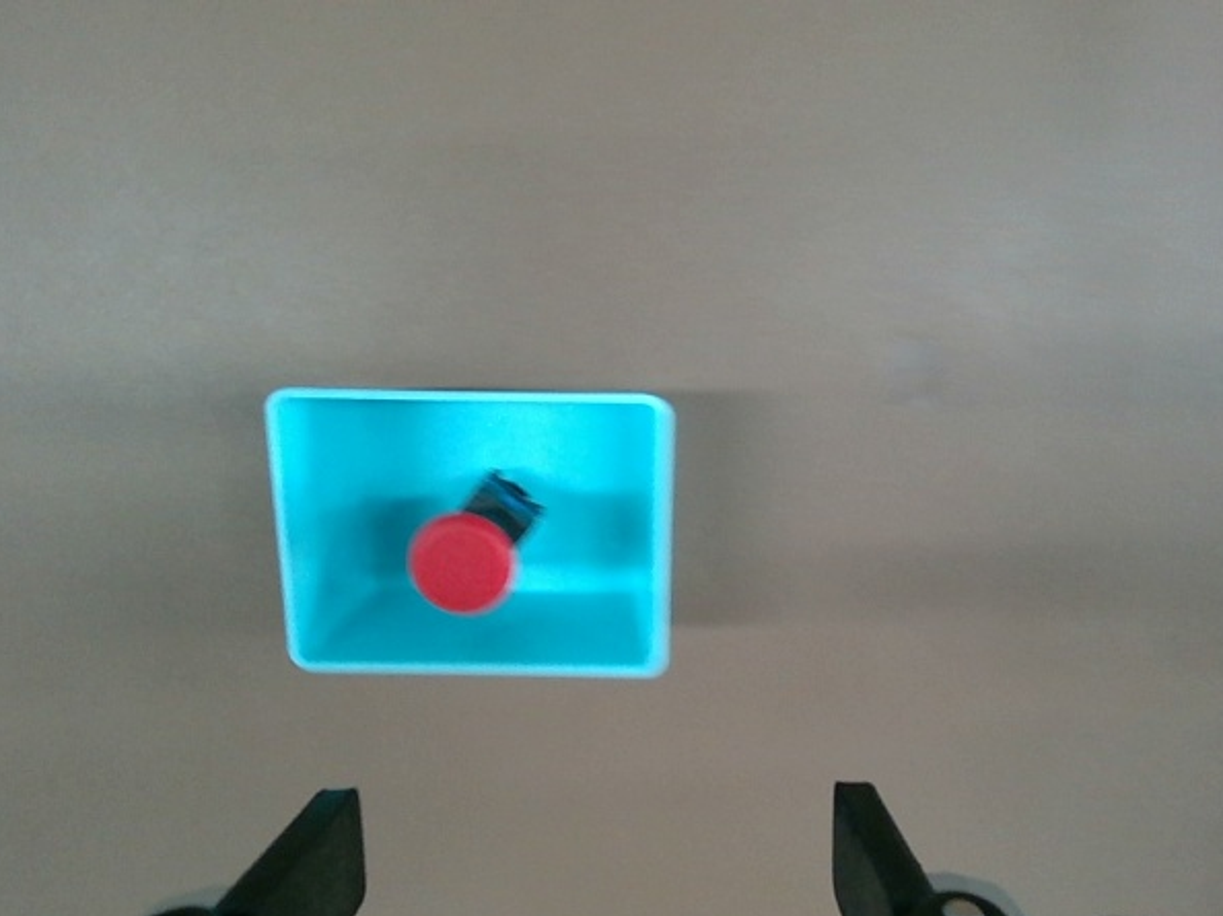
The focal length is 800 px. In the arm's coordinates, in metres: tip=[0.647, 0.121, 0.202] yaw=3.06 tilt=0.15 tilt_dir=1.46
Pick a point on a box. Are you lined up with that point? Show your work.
Box: pixel (659, 534)
Going straight down, the gripper lands at: (631, 532)
Error right in the image ≈ 0.013 m
Error up in the image ≈ 0.015 m
Image right, in the arm's axes = (cos(yaw), sin(yaw)) = (cos(3.06), sin(3.06)) = (-0.997, 0.082)
Image up, in the arm's axes = (-sin(yaw), cos(yaw)) = (-0.082, -0.997)
Move = error right × image right + error up × image up = 0.013 × (-0.997, 0.082) + 0.015 × (-0.082, -0.997) = (-0.014, -0.014) m
New position = tip + move = (0.647, 0.121) + (-0.014, -0.014) = (0.633, 0.107) m
Length of the move = √((-0.014)² + (-0.014)²) = 0.01980 m
Lined up (within 0.02 m)? 0.01980 < 0.02, so yes
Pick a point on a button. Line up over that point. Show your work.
Button: pixel (466, 562)
Going straight down, the gripper lands at: (631, 532)
Error right in the image ≈ -0.057 m
Error up in the image ≈ 0.011 m, after correcting for the viewing angle (in raw pixels, the point is below the landing spot)
Image right, in the arm's axes = (cos(yaw), sin(yaw)) = (cos(3.06), sin(3.06)) = (-0.997, 0.082)
Image up, in the arm's axes = (-sin(yaw), cos(yaw)) = (-0.082, -0.997)
Move = error right × image right + error up × image up = -0.057 × (-0.997, 0.082) + 0.011 × (-0.082, -0.997) = (0.056, -0.016) m
New position = tip + move = (0.647, 0.121) + (0.056, -0.016) = (0.703, 0.105) m
Length of the move = √(0.056² + (-0.016)²) = 0.058 m
Lined up before the move (within 0.02 m)? 0.058 ≥ 0.02, so no
